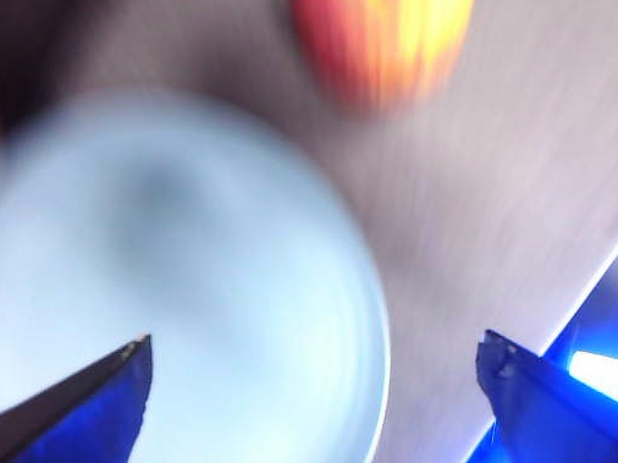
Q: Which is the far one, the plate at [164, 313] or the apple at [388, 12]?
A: the plate
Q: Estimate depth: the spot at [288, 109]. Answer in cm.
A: 24.6 cm
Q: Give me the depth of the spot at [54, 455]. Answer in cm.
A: 7.0 cm
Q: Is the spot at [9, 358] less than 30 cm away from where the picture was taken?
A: yes
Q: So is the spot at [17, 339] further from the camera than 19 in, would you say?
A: no
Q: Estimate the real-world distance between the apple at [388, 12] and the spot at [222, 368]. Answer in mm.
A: 157 mm
